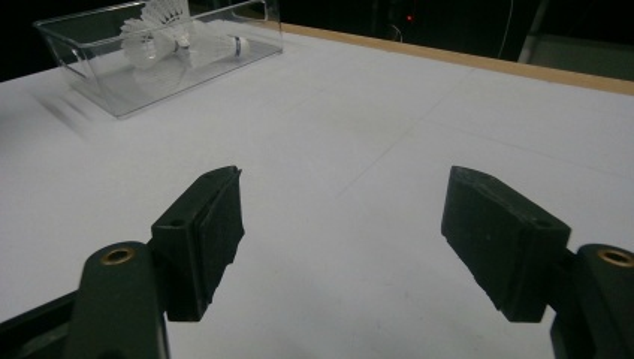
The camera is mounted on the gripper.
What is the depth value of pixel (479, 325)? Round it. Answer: Approximately 0.15 m
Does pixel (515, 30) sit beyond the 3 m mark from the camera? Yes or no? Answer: No
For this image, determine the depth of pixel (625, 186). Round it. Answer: Approximately 0.22 m
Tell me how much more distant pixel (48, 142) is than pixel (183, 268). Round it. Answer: Approximately 0.24 m
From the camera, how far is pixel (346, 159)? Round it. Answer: Approximately 0.26 m
